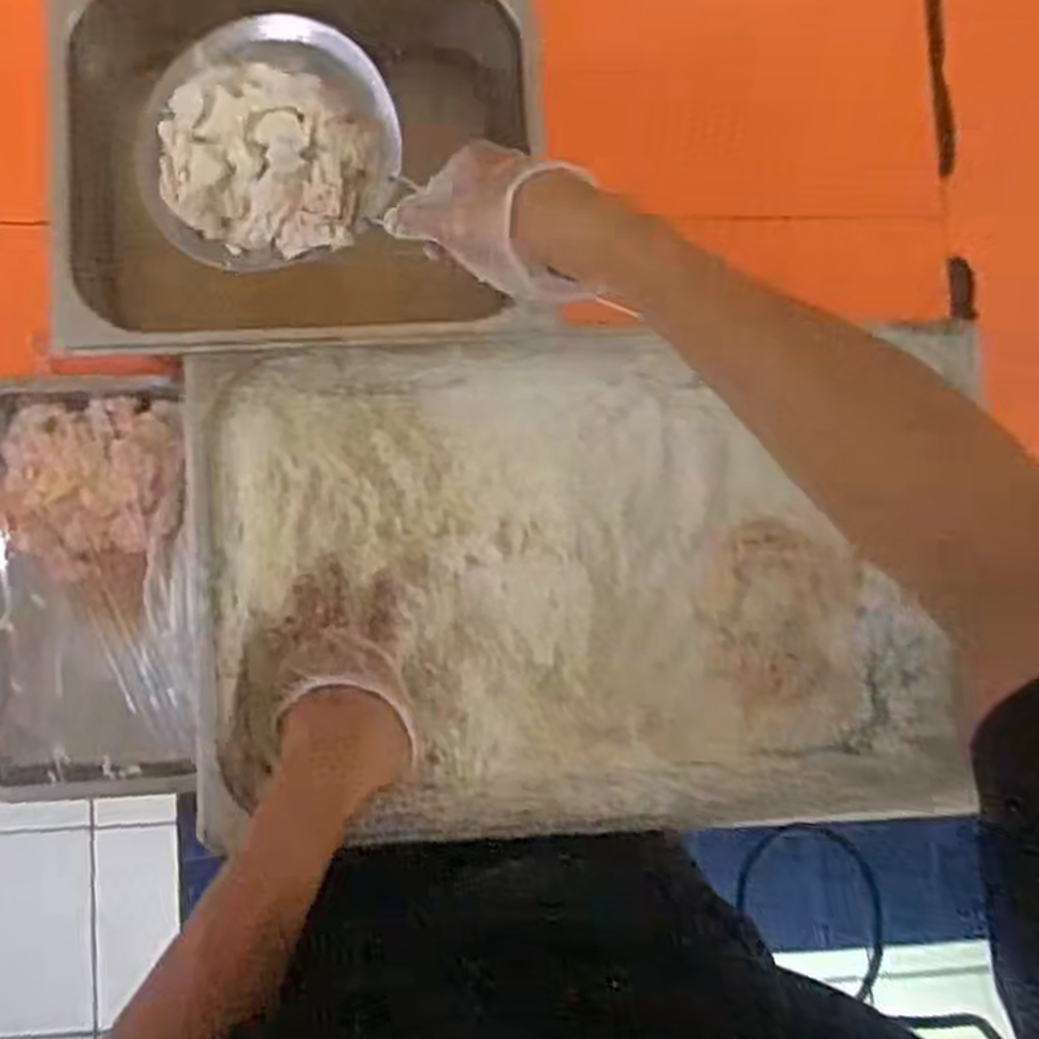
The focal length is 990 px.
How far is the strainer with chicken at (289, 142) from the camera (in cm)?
65.1
